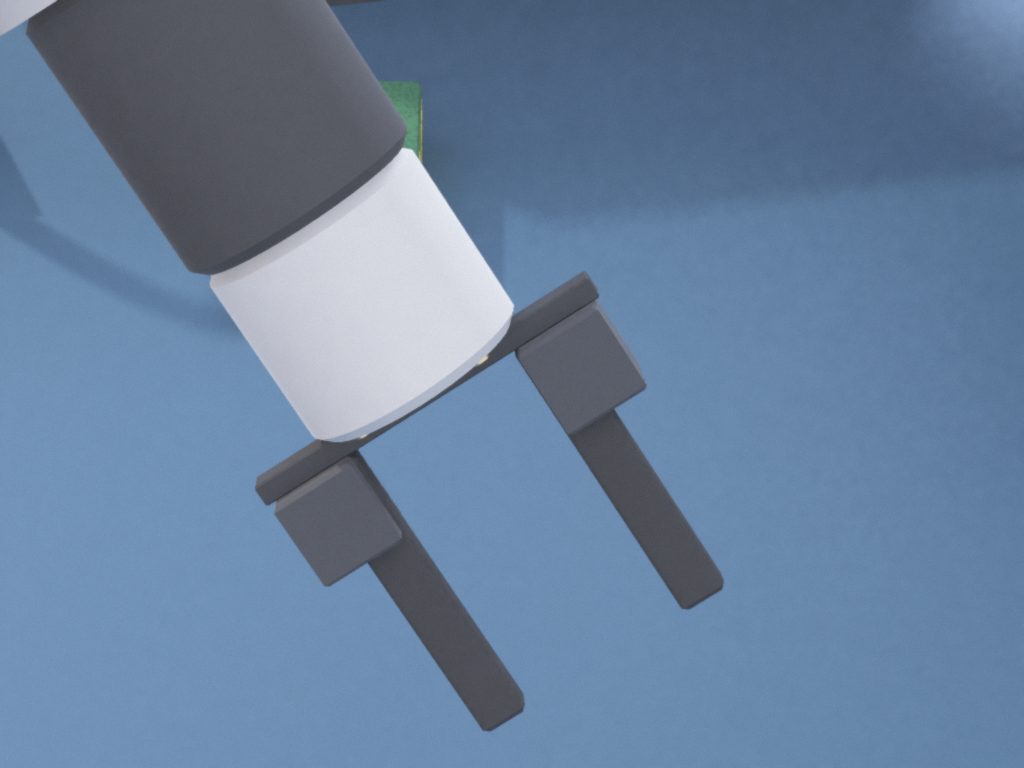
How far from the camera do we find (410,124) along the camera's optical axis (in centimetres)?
108.1

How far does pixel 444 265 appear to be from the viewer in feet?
2.089

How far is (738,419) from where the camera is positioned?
3.275ft

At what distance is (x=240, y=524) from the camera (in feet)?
3.141

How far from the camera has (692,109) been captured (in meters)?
1.138

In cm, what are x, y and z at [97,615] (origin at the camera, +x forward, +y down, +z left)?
(92.5, 8.1, 14.4)

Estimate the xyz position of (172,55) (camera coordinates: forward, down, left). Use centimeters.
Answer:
(60.9, -7.5, 7.8)

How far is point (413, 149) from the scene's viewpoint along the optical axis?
1069 mm

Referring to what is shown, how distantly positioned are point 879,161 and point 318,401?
0.521 m

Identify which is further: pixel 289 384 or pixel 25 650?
pixel 25 650

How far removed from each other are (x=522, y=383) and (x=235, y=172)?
0.405 m

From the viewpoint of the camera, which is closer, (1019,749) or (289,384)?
(289,384)

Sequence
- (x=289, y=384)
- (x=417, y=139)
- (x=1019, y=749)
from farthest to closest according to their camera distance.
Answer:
(x=417, y=139)
(x=1019, y=749)
(x=289, y=384)

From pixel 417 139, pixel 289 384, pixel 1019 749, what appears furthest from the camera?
pixel 417 139

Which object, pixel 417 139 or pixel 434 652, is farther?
pixel 417 139

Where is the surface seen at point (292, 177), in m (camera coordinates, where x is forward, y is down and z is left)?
(0.618, -0.048, 0.051)

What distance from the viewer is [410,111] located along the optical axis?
108.7cm

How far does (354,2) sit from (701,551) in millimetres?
577

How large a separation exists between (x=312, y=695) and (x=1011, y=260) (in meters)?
0.352

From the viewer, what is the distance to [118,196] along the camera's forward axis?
1094mm

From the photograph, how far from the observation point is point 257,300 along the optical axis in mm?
633
